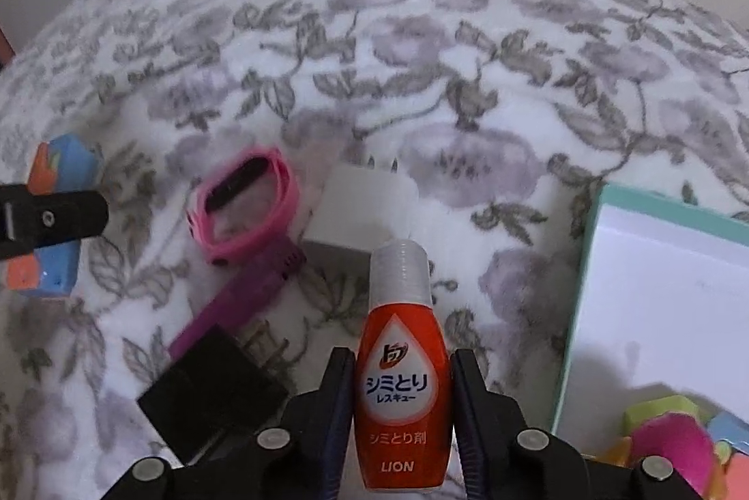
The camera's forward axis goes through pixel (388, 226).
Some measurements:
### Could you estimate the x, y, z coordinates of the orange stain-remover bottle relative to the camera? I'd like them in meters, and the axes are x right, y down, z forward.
(0.001, 0.031, 0.106)

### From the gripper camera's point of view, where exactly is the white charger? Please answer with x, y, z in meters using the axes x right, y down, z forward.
(-0.014, -0.018, 0.177)

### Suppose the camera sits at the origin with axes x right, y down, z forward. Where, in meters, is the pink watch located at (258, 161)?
(-0.074, -0.047, 0.213)

